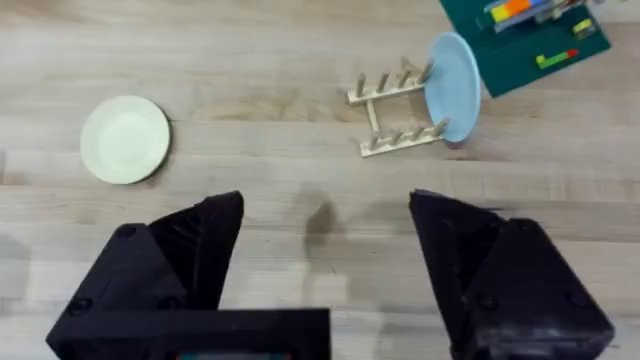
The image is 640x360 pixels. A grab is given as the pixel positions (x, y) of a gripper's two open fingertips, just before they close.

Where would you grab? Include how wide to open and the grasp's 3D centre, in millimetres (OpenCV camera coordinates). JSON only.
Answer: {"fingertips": [[575, 49], [581, 16]], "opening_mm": 45, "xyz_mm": [314, -176, 452]}

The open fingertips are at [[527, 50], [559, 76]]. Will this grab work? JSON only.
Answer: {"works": true}

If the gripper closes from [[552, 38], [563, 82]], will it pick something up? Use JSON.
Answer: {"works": true}

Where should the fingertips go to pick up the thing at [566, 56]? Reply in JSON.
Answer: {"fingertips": [[551, 50], [559, 75]]}

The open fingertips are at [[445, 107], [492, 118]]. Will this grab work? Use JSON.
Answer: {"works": true}

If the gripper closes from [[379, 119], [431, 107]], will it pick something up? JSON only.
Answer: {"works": false, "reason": "finger_hits_object"}

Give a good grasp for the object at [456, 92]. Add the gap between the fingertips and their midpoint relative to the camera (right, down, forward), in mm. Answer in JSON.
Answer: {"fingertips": [[426, 51], [480, 51]], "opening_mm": 53, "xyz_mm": [130, -125, 368]}

